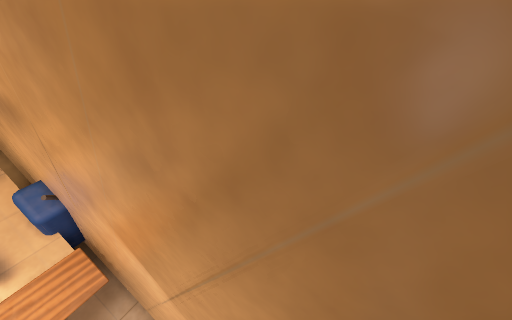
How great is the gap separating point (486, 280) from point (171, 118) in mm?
230

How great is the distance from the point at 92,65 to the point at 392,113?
0.277 metres

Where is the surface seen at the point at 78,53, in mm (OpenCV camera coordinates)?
(-188, -113, 234)

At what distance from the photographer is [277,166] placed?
15.2 centimetres

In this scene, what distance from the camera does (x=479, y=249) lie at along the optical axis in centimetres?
10.5

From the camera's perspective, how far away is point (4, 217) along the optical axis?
4.544 feet

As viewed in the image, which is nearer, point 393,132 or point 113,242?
point 393,132

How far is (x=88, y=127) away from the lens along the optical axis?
1.108 feet

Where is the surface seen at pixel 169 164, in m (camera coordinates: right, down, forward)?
(-0.096, 0.005, 0.245)

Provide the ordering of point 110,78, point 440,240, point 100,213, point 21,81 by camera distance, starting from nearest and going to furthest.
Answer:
point 440,240
point 110,78
point 21,81
point 100,213

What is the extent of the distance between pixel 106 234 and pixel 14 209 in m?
1.104

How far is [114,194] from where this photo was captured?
463 millimetres

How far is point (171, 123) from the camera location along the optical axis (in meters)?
0.200

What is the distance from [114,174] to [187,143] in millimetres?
265

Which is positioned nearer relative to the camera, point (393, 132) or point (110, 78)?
point (393, 132)

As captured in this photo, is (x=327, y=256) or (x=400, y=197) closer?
(x=400, y=197)

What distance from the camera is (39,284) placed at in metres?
1.281

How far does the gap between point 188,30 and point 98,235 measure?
4.191ft

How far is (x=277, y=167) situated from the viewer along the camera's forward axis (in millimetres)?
153

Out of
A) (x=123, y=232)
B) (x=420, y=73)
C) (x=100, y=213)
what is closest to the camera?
(x=420, y=73)

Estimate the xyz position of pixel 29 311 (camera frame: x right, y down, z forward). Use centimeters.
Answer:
(-124.2, 83.1, 121.1)

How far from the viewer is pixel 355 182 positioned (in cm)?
12.4

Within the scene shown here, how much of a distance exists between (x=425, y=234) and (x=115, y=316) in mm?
2712
